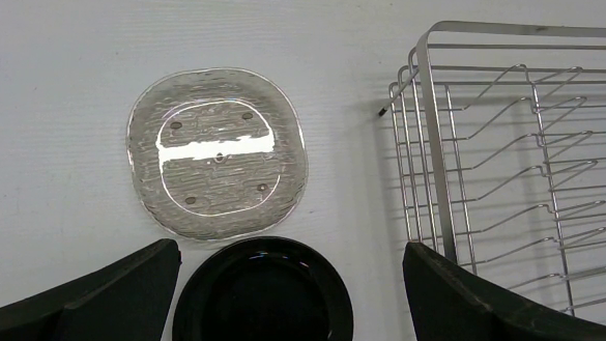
Q: Is the glossy black plate at pixel column 263, row 325 within a 0.098 m straight-line reach from the fingertips of the gripper?
A: Nope.
Q: In the image, going from the glossy black plate at pixel column 263, row 325 to the translucent grey plate at pixel column 218, row 153, is the direction up or down?
A: up
Q: Based on the image, should the gripper go left or right to approach the translucent grey plate at pixel column 218, row 153?
A: left
Q: Moving the gripper 0.085 m ahead, are its fingertips carried past the translucent grey plate at pixel column 218, row 153?
A: Nope.
